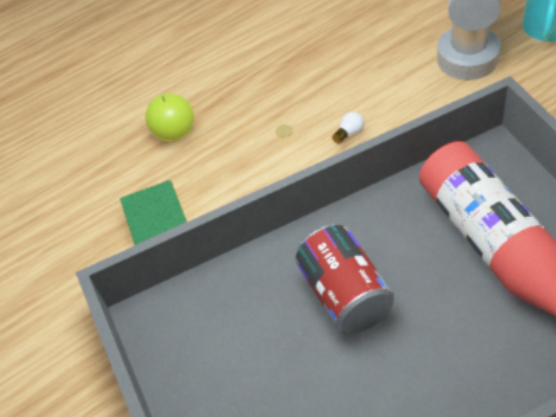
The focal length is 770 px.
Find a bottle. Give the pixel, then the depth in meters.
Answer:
[510,241], 0.841 meters

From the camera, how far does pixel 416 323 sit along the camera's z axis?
873 millimetres

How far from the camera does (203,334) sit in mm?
900

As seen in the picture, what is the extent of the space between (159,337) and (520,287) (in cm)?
41.8

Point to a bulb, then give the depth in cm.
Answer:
[349,127], 104.7 cm

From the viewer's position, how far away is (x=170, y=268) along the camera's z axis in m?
0.943

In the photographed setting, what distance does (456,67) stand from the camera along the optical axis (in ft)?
3.583

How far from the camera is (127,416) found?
851 millimetres

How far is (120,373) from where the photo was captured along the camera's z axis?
0.801 metres

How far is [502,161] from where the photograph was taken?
100.4 centimetres

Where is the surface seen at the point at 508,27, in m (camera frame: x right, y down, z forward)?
(0.349, -0.275, 1.168)

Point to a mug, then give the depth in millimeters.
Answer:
(551,0), 1065 millimeters

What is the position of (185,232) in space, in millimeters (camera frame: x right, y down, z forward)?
(-109, 29, 908)

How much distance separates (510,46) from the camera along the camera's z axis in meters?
1.141
